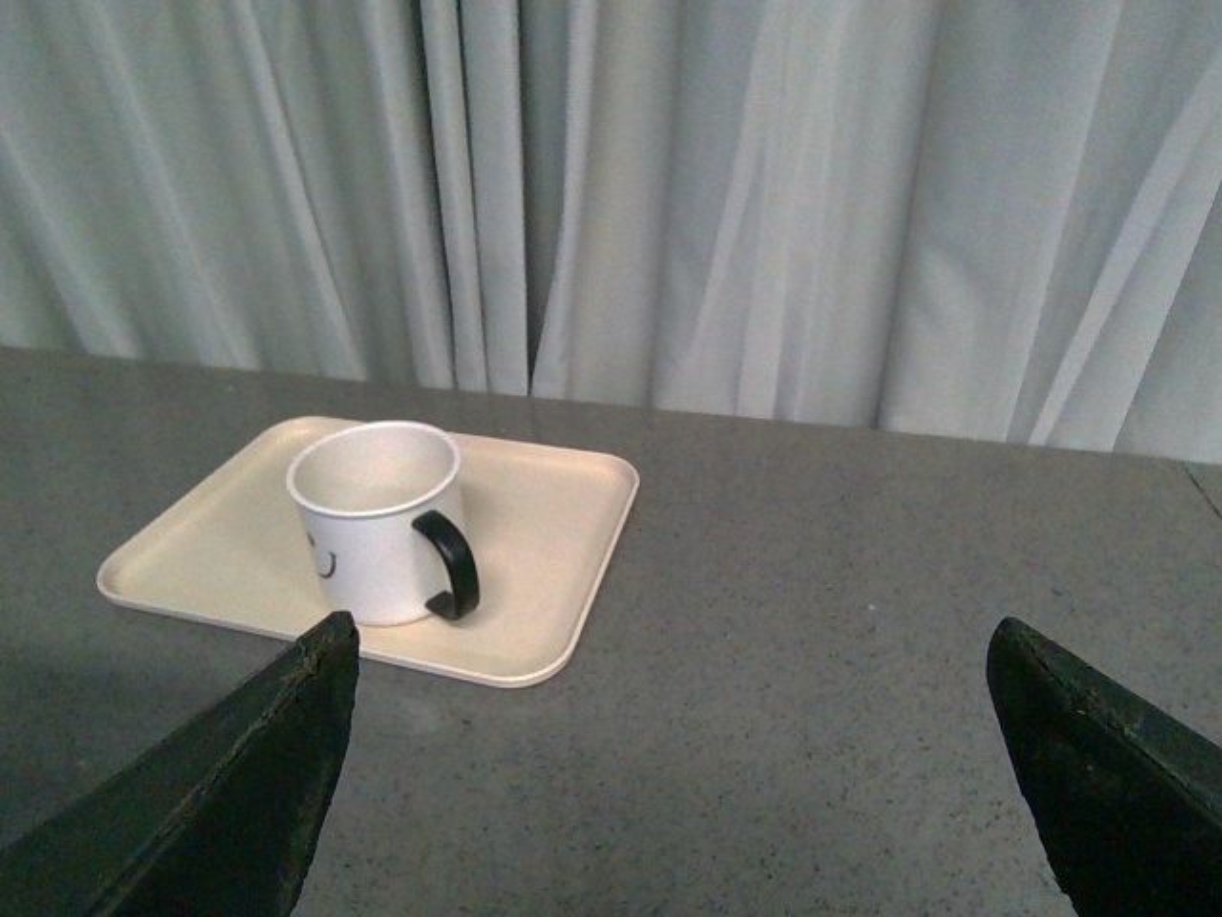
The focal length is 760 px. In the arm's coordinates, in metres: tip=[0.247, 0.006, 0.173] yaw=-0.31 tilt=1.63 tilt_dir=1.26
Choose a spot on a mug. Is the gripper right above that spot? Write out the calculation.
Mug: at (375, 491)
Where the gripper would land: below the picture
Offset right in the picture ≈ -0.160 m
Offset up in the picture ≈ 0.342 m
Picture right, in the arm's axes = (cos(yaw), sin(yaw)) = (cos(-0.31), sin(-0.31)) = (0.952, -0.305)
Picture up, in the arm's axes = (-sin(yaw), cos(yaw)) = (0.305, 0.952)
Move = offset right × picture right + offset up × picture up = -0.160 × (0.952, -0.305) + 0.342 × (0.305, 0.952) = (-0.048, 0.374) m
New position = tip + move = (0.247, 0.006) + (-0.048, 0.374) = (0.199, 0.380) m
Distance to move = √((-0.048)² + 0.374²) = 0.377 m
Lined up (within 0.02 m)? 0.377 ≥ 0.02, so no
